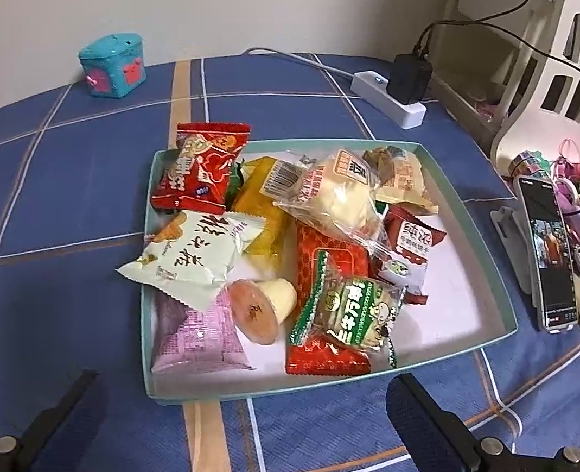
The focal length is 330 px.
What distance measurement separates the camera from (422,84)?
1.325 ft

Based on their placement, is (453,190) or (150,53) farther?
(150,53)

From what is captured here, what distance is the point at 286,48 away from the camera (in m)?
0.55

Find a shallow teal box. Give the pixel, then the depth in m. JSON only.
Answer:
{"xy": [483, 252], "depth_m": 0.280}

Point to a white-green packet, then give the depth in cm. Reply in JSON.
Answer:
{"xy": [193, 252], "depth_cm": 20.2}

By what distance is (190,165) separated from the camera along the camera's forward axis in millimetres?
239

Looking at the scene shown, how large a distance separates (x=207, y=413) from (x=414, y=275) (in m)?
0.18

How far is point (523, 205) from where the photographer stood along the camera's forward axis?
29.1cm

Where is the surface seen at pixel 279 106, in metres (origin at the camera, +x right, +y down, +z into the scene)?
(-0.010, -0.172, 0.423)

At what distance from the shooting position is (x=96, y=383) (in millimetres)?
81

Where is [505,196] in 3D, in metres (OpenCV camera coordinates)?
(0.293, -0.061, 0.384)

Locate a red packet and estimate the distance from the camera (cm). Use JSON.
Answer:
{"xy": [204, 168], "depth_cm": 24.4}

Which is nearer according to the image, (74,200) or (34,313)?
(34,313)

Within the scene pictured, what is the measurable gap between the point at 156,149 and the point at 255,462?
1.063 ft

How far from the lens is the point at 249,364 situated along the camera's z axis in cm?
21.9

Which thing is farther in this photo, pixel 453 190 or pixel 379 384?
pixel 453 190

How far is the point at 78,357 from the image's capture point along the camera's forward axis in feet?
0.66

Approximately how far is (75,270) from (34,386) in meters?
0.11

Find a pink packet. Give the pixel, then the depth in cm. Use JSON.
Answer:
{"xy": [196, 341], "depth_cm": 19.1}

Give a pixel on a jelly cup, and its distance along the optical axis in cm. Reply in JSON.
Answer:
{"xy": [257, 309], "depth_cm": 21.4}

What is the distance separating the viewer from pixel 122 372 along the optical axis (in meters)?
0.20

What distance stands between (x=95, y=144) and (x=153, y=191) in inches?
6.02

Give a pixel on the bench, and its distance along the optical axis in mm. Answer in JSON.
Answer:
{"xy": [22, 230], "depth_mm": 263}
